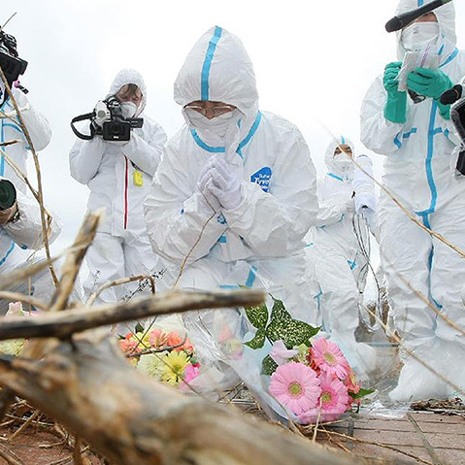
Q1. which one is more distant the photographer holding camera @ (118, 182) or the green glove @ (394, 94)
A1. photographer holding camera

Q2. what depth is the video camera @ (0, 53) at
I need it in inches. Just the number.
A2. 111.2

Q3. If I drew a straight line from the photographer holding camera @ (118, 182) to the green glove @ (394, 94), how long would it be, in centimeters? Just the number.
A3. 149.2

